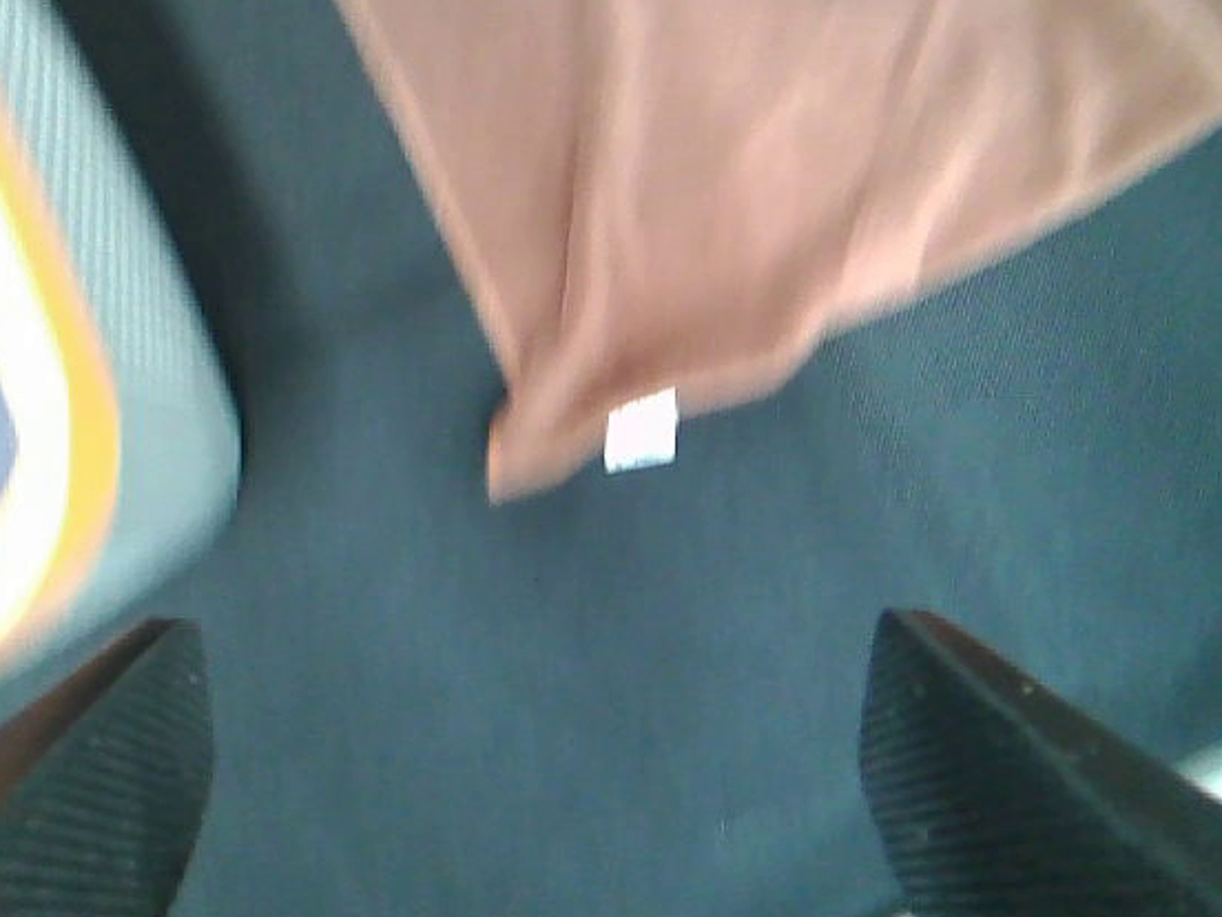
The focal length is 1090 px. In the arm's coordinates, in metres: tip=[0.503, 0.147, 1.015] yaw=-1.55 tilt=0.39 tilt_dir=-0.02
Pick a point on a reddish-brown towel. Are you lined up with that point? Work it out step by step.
Reddish-brown towel: at (702, 145)
Going straight down, the gripper lands at: (506, 508)
Gap right in the picture ~ 0.072 m
Gap up in the picture ~ 0.138 m
Picture right, in the arm's axes = (cos(yaw), sin(yaw)) = (cos(-1.55), sin(-1.55)) = (0.021, -1.000)
Picture up, in the arm's axes = (-sin(yaw), cos(yaw)) = (1.000, 0.021)
Move = gap right * picture right + gap up * picture up = 0.072 * (0.021, -1.000) + 0.138 * (1.000, 0.021) = (0.140, -0.069) m
Target = tip + move = (0.503, 0.147) + (0.140, -0.069) = (0.643, 0.078) m
Length of the move = sqrt(0.140**2 + (-0.069)**2) = 0.156 m
Lined up (within 0.02 m)? 0.156 >= 0.02, so no
